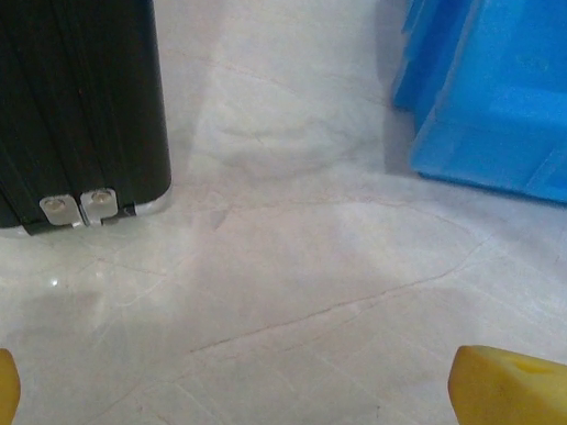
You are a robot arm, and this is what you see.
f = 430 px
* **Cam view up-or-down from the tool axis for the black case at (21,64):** Up.
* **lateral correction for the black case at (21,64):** Left.
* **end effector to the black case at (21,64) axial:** 31 mm.
